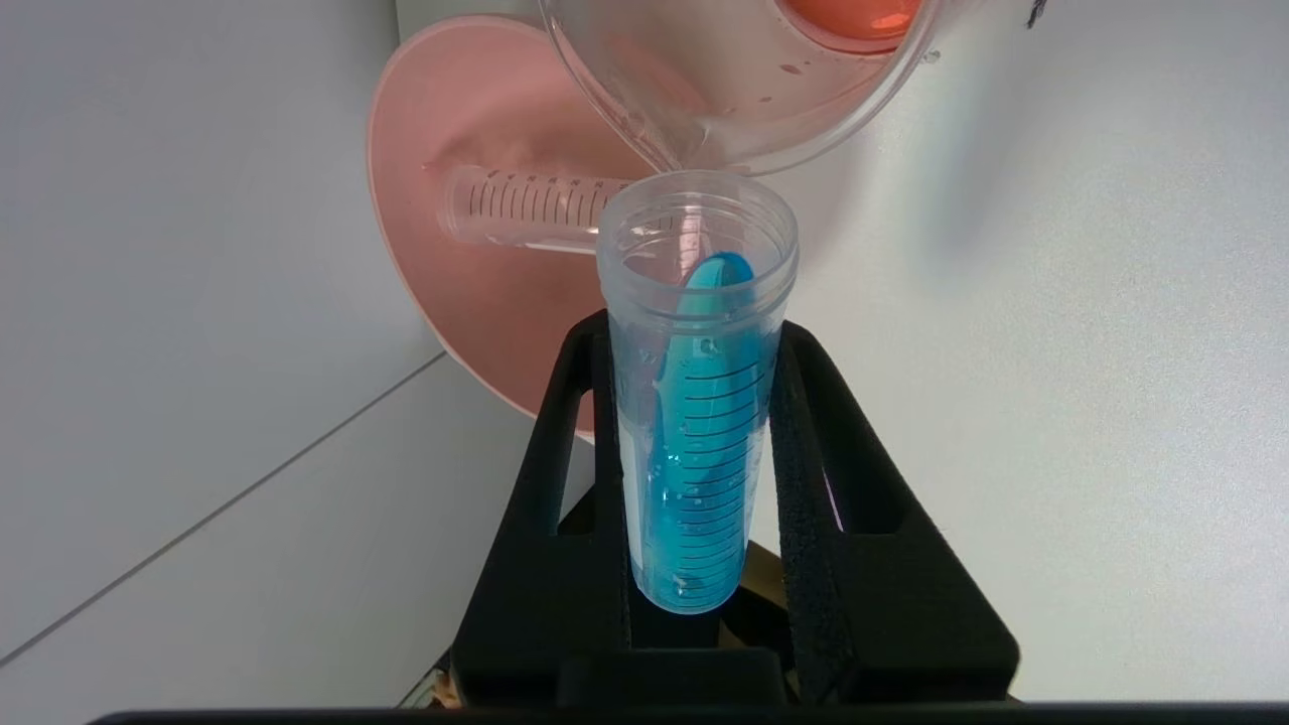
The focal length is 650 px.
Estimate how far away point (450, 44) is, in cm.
19.4
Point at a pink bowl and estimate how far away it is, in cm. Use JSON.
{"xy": [480, 104], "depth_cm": 24.0}
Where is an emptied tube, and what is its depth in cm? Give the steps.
Pixel: (530, 209)
Endpoints: (529, 248), (537, 173)
Span in the image = √((537 - 529)² + (248 - 173)²) = 75 px
Actual span ≈ 2.8 cm
Distance = focal length × actual span / span in the image = 650 × 2.8 / 75 = 24.3 cm
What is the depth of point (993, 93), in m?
0.19
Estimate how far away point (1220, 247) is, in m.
0.18
